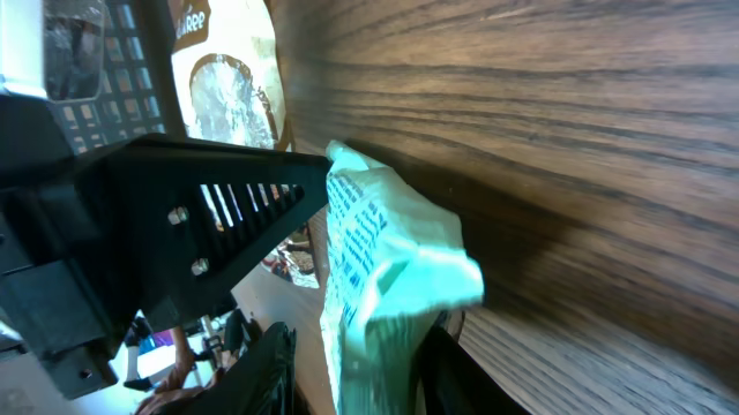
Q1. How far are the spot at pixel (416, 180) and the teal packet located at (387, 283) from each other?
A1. Around 6.3 centimeters, point to point.

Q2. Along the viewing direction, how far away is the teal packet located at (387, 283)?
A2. Approximately 7.8 centimeters.

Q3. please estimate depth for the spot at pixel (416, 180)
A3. 13.5 centimeters.

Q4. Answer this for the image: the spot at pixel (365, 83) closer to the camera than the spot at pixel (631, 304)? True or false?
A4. False.

